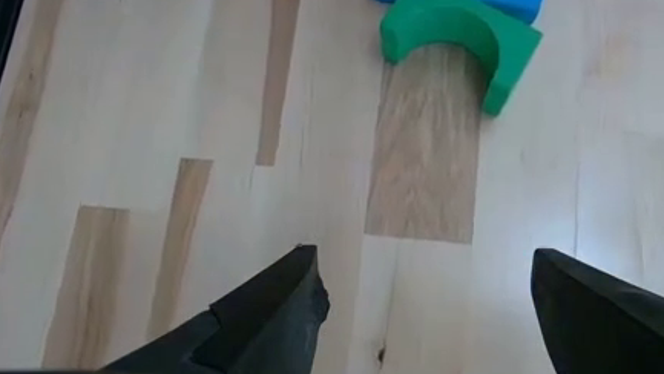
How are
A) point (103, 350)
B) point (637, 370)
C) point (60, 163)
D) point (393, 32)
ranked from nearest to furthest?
point (637, 370)
point (393, 32)
point (103, 350)
point (60, 163)

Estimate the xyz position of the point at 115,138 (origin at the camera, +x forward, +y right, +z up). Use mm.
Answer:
(242, -100, 23)

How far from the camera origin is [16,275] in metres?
0.237

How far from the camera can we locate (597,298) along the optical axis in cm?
7.4

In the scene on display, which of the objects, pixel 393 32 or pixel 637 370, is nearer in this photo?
pixel 637 370

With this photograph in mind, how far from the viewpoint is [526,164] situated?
8.19 inches

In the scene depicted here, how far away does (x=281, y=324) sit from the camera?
7.8 cm

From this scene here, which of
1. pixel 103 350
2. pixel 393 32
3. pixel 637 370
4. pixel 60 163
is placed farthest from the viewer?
pixel 60 163

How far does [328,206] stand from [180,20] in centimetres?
12.0

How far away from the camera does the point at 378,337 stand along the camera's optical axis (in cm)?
20.4

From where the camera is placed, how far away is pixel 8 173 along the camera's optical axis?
248 mm

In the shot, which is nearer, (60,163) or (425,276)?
(425,276)

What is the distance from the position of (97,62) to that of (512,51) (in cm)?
19.6

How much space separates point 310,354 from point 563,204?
14.9 cm

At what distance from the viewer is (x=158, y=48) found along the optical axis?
0.817 feet

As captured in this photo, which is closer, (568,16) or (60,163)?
(568,16)

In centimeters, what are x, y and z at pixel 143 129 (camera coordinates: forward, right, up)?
(24.1, -8.7, 2.7)

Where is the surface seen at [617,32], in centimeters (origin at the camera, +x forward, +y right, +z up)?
(21.3, 13.1, 7.1)

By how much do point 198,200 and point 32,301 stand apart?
8.4 centimetres

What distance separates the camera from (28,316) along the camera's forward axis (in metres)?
0.231

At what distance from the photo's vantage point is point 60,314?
22.9cm

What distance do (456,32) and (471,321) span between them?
0.124m

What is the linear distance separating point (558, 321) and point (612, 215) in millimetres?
135
